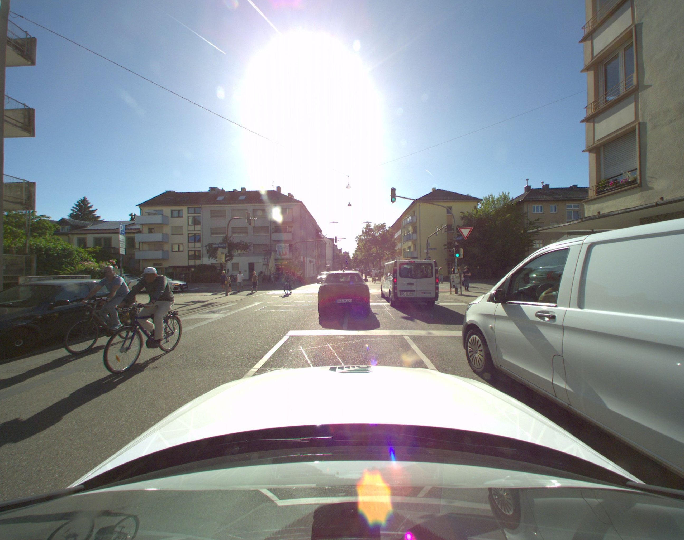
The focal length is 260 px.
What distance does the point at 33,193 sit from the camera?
381 inches

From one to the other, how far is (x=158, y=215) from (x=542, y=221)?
5958cm

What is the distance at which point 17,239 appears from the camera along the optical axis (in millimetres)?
9359

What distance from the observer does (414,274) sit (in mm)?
10110

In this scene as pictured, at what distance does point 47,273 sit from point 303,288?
1406 centimetres

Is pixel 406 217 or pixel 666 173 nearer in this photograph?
pixel 666 173

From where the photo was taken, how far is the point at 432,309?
32.6 ft

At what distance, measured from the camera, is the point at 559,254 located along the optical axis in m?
2.54

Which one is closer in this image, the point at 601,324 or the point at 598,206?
the point at 601,324

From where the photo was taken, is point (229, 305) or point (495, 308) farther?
point (229, 305)

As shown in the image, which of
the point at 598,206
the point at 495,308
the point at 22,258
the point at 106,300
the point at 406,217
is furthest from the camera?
the point at 406,217

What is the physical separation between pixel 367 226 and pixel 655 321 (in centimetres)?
4873

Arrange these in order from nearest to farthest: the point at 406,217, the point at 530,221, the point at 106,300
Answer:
1. the point at 106,300
2. the point at 530,221
3. the point at 406,217

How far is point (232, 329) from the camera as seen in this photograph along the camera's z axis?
690 centimetres

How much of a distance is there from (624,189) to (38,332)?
50.3 feet

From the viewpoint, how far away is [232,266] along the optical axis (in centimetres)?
4081

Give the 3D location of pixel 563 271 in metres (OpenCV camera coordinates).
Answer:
(1.96, 0.03, 2.32)

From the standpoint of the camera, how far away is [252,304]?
1221 cm

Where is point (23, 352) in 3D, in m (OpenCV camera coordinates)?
(-6.45, 1.65, 5.11)

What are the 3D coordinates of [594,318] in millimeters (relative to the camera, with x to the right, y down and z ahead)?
(1928, 388, 1988)

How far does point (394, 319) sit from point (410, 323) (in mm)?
624

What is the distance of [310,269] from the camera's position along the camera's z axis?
5080 centimetres

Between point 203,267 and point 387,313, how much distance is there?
32.8 meters
